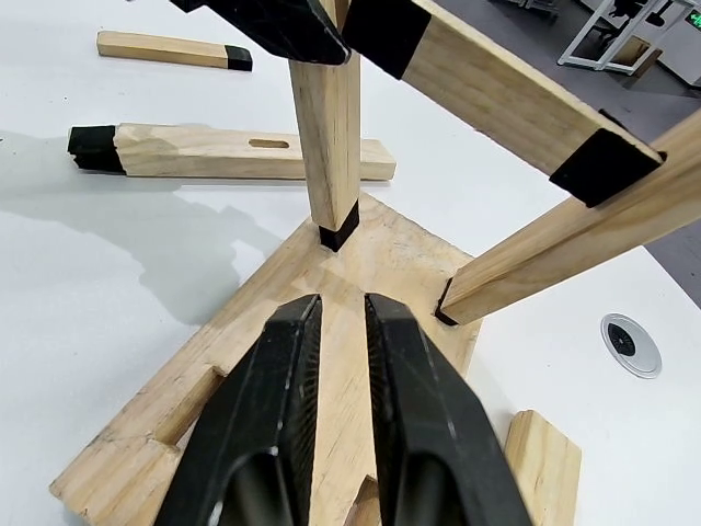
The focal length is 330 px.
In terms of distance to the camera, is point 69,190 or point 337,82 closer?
point 337,82

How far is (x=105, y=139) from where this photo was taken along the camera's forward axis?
22.4 centimetres

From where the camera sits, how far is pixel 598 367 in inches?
10.15

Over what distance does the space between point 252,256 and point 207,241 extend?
0.032 metres

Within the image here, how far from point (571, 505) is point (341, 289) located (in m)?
0.168

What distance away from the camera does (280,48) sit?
0.125 m

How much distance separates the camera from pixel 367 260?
0.717ft

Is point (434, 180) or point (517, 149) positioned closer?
point (517, 149)

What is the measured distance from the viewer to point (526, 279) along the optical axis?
15.8 centimetres

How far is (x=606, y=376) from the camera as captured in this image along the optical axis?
255 millimetres

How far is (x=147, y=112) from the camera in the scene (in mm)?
280

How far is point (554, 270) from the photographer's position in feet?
0.483

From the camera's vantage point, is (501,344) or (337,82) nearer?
(337,82)

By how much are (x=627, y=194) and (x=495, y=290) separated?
0.069 m

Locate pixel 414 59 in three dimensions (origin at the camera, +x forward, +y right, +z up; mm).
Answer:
(120, 25, 81)

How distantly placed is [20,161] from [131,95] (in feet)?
0.352

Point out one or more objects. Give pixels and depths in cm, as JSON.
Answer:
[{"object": "short loose crossbar", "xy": [164, 49], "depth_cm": 30.9}]

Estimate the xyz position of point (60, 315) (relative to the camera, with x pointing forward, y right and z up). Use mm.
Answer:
(180, -154, -17)
